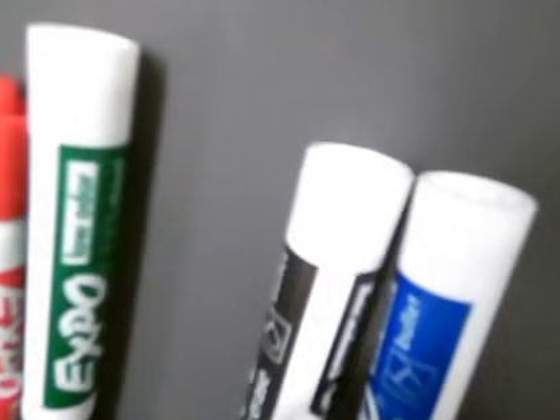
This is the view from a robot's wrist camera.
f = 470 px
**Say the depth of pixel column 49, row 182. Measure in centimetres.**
8.8 centimetres

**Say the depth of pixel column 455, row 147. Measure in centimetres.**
9.1 centimetres

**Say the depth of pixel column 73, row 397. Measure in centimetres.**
11.0 centimetres

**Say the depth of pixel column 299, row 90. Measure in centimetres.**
9.2 centimetres

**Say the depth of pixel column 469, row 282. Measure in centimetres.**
8.1 centimetres

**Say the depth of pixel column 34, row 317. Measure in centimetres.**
10.1 centimetres

